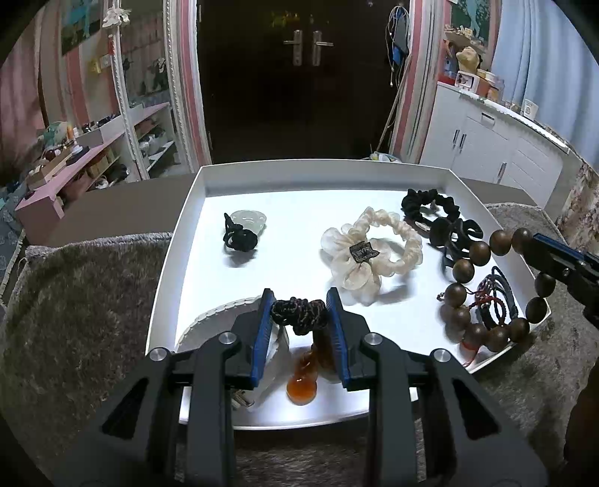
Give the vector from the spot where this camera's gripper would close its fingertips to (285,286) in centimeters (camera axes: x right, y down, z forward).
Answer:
(-1.0, 0.1, 4.1)

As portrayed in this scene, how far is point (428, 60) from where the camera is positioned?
0.96 metres

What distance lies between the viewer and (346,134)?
1592mm

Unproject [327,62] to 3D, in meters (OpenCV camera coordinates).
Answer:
(0.182, -1.167, 1.192)

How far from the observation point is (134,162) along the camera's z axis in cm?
115.4

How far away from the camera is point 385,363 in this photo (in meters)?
0.07

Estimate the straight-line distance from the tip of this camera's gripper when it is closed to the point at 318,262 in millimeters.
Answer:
62

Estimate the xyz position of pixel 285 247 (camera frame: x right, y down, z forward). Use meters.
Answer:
(-0.012, 0.007, 0.198)

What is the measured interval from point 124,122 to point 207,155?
0.68m

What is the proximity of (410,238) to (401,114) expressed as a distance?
1697mm

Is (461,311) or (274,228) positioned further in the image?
(274,228)

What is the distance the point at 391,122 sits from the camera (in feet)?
4.98

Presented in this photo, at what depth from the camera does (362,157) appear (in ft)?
5.72

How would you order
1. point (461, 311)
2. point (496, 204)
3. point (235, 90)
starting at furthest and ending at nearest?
point (235, 90)
point (496, 204)
point (461, 311)

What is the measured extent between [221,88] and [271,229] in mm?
1532

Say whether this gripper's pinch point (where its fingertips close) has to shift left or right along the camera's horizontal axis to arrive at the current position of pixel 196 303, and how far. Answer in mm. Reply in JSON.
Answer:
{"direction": "left", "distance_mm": 76}

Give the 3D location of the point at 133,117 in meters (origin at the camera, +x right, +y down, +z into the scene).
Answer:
(-1.067, -0.785, 1.040)

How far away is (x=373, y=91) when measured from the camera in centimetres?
135.0

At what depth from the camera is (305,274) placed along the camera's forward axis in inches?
7.07

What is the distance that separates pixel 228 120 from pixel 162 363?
5.557ft

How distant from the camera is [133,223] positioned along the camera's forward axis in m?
0.22

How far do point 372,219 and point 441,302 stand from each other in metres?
0.09

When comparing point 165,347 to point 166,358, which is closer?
point 166,358

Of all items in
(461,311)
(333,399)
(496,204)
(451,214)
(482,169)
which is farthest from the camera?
(482,169)

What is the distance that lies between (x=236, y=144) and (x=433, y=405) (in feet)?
5.83

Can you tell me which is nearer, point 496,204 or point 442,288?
point 442,288

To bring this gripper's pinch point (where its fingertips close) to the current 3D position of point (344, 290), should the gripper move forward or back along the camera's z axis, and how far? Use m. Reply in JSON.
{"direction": "forward", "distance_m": 0.040}
